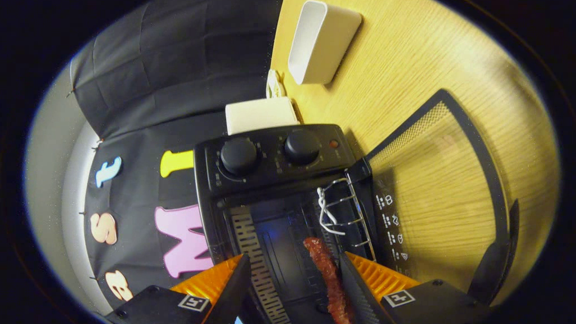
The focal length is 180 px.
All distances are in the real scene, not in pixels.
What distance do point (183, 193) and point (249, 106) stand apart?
62.4cm

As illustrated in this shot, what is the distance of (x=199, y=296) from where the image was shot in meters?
0.063

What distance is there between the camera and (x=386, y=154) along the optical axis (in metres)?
0.162

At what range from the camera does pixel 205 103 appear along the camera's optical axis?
0.982 m

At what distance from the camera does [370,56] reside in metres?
0.143

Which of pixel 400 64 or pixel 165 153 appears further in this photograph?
pixel 165 153

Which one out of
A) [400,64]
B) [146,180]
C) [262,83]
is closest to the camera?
[400,64]

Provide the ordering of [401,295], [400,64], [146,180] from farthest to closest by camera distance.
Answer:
[146,180], [400,64], [401,295]

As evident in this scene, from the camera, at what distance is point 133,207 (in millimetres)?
678

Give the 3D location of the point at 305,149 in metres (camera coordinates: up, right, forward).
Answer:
(0.014, 0.016, 0.169)

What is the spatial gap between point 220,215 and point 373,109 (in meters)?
0.188

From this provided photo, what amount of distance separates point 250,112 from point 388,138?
11.13 inches

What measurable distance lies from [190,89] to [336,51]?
3.339 ft

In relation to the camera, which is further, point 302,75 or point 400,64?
point 302,75

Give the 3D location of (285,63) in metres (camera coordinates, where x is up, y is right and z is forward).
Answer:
(0.269, -0.006, 0.374)

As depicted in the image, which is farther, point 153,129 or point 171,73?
point 153,129

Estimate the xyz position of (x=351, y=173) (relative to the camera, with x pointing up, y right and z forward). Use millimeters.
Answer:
(-12, 63, 174)

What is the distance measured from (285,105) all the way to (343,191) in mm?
272

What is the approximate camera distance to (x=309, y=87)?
29.0 centimetres

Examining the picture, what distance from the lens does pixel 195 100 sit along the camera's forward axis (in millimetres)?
951

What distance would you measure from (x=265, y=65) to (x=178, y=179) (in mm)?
819

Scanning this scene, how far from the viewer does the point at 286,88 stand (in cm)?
40.4

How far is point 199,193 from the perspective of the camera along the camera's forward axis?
0.486ft
